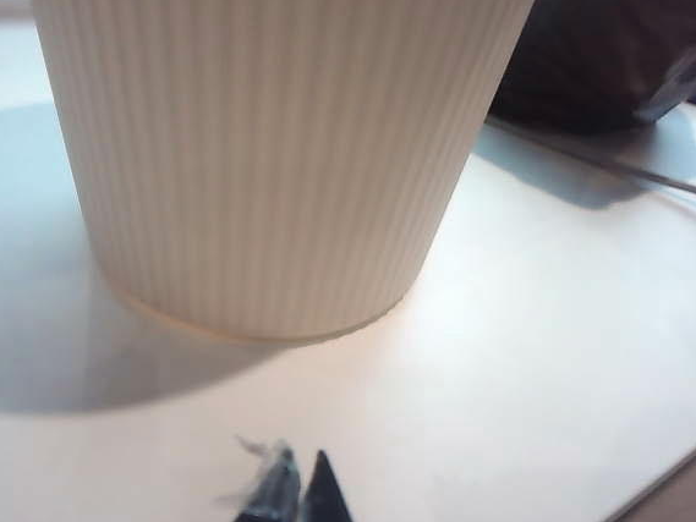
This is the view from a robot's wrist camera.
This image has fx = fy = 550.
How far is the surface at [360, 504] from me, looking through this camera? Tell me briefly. Close to 21.6cm.
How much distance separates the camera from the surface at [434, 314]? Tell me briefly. Looks like 30.6cm.
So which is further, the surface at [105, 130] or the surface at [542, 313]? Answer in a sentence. The surface at [542, 313] sits farther back.
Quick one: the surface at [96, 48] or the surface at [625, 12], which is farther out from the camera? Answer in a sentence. The surface at [625, 12] lies farther out.
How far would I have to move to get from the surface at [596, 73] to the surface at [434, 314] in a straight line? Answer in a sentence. My estimate is 27.9cm.
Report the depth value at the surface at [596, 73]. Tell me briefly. Maybe 44.9cm.
